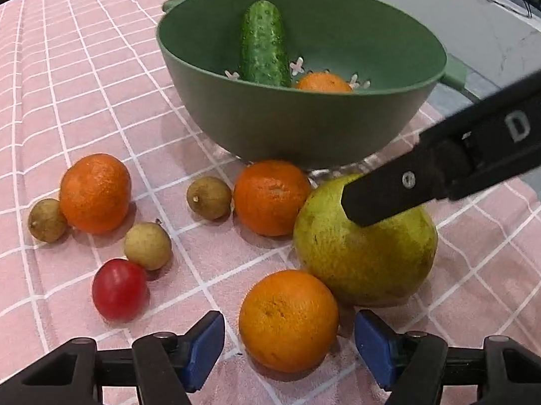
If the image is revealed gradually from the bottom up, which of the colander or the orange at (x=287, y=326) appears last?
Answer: The colander
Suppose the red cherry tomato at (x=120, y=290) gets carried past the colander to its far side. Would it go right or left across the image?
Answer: Right
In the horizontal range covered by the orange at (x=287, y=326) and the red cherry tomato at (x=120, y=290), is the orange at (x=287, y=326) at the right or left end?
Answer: Right
